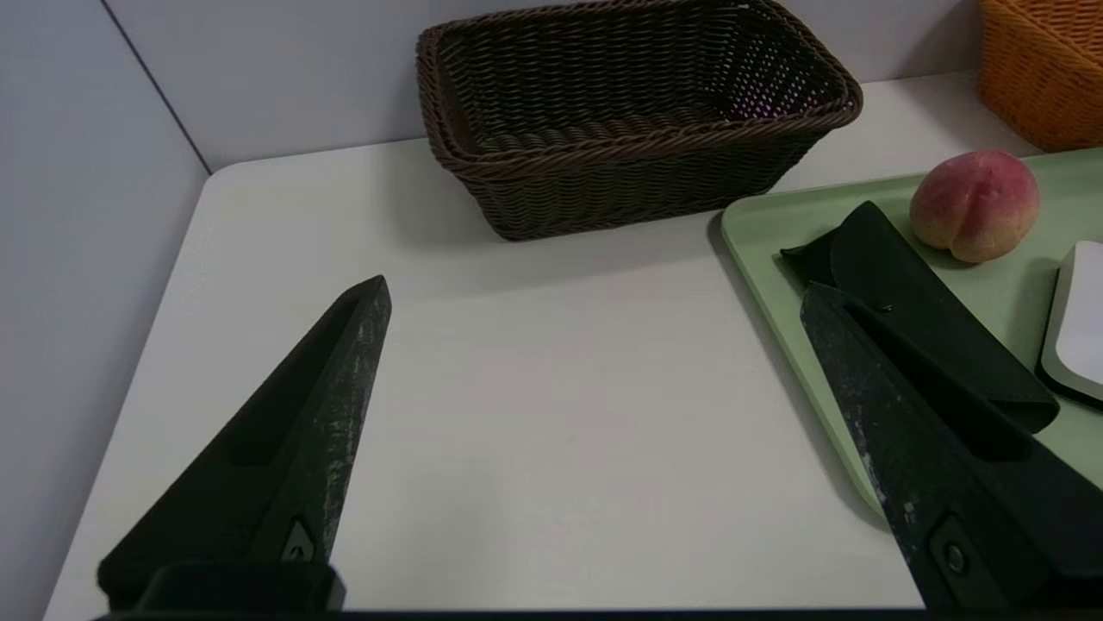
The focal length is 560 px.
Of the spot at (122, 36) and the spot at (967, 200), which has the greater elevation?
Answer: the spot at (122, 36)
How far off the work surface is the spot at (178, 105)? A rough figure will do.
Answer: around 6 cm
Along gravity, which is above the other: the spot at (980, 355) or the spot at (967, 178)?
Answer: the spot at (967, 178)
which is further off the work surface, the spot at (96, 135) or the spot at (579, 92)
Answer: the spot at (96, 135)
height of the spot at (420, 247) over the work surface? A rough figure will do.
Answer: around 0 cm
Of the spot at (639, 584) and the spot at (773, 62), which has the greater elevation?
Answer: the spot at (773, 62)
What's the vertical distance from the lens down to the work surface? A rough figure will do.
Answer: around 30 cm
